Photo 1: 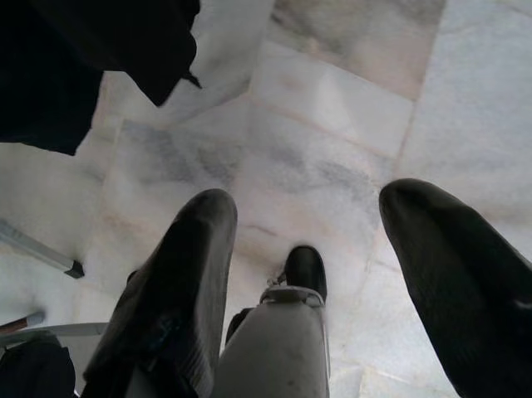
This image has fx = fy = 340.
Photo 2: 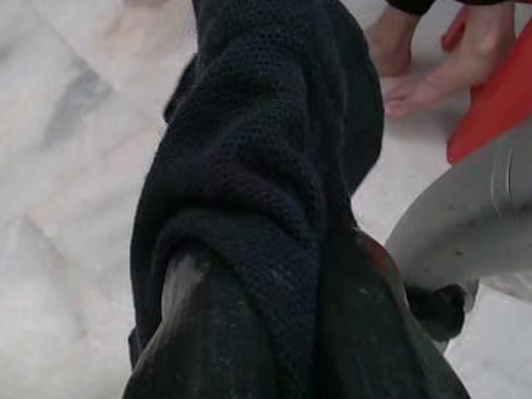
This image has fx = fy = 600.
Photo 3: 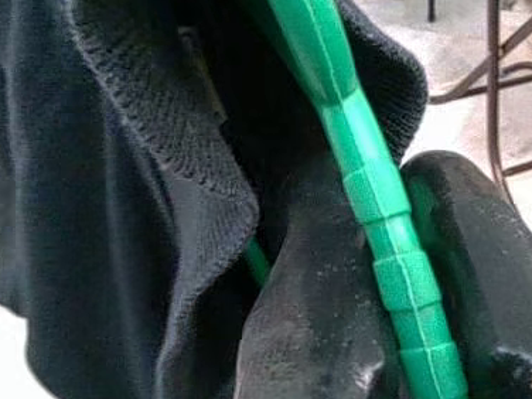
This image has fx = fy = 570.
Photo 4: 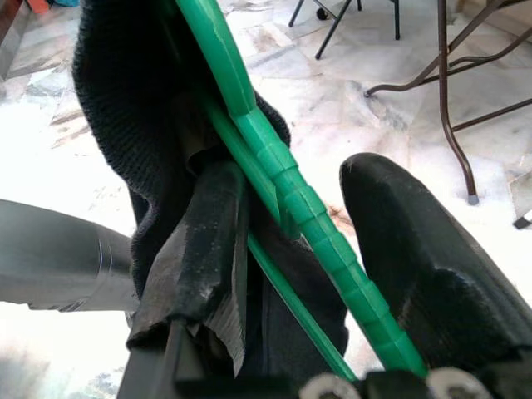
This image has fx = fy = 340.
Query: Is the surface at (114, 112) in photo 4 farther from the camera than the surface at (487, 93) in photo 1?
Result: No
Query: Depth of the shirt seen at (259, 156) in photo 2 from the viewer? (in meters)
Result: 0.081 m
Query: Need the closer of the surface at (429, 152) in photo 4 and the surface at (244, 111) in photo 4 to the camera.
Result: The surface at (244, 111) in photo 4
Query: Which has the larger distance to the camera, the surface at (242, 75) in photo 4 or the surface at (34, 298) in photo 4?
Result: The surface at (34, 298) in photo 4
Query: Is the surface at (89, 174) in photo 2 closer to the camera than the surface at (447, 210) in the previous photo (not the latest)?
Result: No
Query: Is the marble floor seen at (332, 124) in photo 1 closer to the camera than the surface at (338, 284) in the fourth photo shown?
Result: No
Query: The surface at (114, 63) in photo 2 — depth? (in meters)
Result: 1.137 m
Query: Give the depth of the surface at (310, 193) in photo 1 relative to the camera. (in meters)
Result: 0.622 m
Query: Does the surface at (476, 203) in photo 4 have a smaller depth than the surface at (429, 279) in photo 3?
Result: No
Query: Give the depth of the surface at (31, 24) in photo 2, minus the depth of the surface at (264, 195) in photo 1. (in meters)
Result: 0.541 m
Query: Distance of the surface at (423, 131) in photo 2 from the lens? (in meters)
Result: 1.121 m
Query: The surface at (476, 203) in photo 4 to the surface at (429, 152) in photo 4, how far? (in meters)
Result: 0.217 m
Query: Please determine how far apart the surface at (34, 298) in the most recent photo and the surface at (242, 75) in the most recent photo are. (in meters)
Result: 0.327 m
